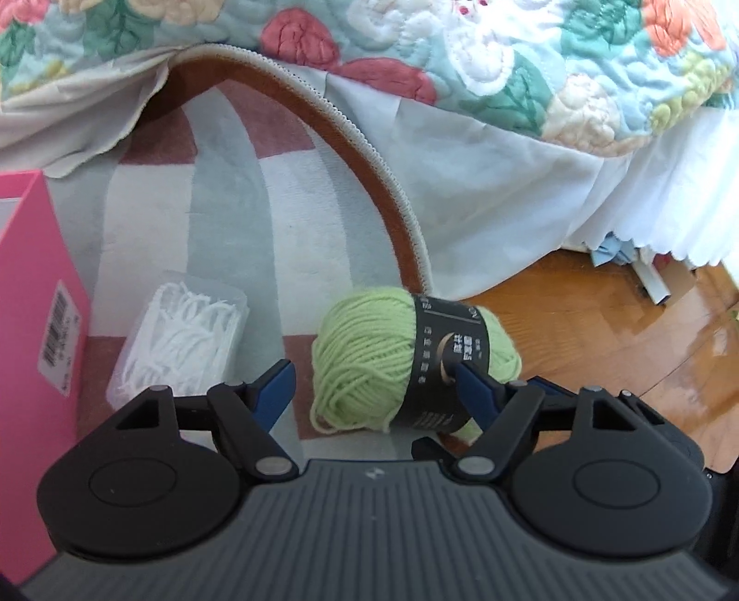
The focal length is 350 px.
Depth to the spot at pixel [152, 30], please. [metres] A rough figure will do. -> Around 0.13 metres.
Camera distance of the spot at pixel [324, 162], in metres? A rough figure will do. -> 0.21 metres from the camera.
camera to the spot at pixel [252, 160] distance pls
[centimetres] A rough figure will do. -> 23 centimetres, roughly.
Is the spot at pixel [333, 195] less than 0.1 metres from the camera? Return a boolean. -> False
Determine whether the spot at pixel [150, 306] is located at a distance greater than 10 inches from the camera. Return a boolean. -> False
